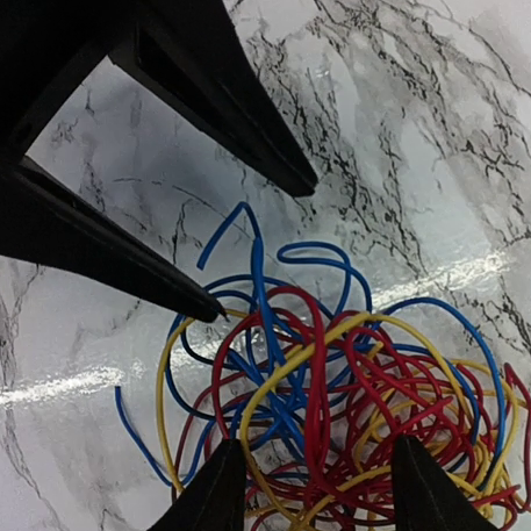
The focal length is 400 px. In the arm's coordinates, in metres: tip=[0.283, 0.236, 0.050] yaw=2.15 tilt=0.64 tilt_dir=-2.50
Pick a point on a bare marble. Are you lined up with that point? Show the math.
Bare marble: at (496, 129)
Spot straight below the gripper: (324, 425)
Error right in the picture ≈ 0.072 m
Error up in the picture ≈ 0.110 m
Picture right, in the arm's axes = (cos(yaw), sin(yaw)) = (cos(2.15), sin(2.15)) = (-0.547, 0.837)
Picture up, in the arm's axes = (-sin(yaw), cos(yaw)) = (-0.837, -0.547)
Move = error right × picture right + error up × picture up = 0.072 × (-0.547, 0.837) + 0.110 × (-0.837, -0.547) = (-0.131, 0.000) m
Target = tip + move = (0.283, 0.236) + (-0.131, 0.000) = (0.152, 0.236) m
Distance to move = √((-0.131)² + 0.000²) = 0.131 m
Lined up (within 0.02 m)? 0.131 ≥ 0.02, so no
